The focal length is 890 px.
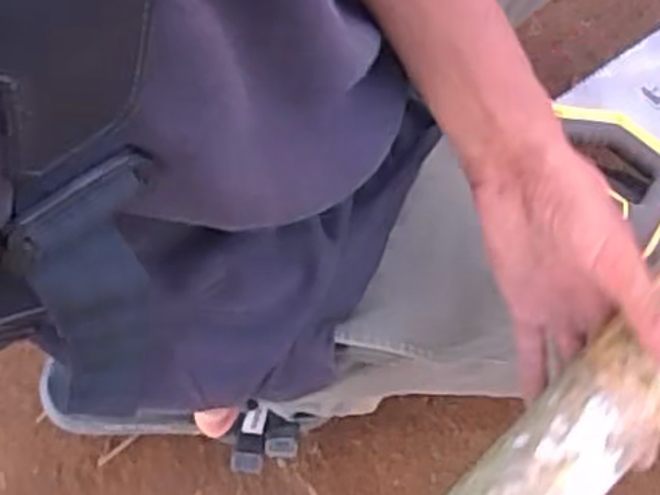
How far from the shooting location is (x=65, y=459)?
31.97 inches

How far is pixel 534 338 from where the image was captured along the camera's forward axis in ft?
1.631

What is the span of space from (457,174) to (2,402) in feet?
1.633

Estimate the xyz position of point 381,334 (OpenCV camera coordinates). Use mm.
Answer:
(31, 49, 510)

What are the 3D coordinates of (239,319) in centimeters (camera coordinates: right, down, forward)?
(-4.6, 3.7, 48.0)

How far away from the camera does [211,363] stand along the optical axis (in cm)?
48.8

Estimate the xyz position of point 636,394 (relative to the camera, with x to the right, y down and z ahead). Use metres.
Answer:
(0.152, 0.073, 0.430)

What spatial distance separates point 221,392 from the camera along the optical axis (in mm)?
505

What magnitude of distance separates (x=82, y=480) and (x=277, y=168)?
1.798 feet

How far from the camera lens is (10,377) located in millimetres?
844

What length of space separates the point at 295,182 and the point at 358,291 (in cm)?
15.8

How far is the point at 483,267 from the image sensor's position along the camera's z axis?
1.804 ft

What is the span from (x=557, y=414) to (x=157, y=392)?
0.683ft

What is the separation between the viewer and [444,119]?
18.40 inches

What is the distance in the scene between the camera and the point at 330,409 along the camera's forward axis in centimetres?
66.1

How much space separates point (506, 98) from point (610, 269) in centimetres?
10.3

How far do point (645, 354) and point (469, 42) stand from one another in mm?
183

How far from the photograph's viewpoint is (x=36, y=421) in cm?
82.8
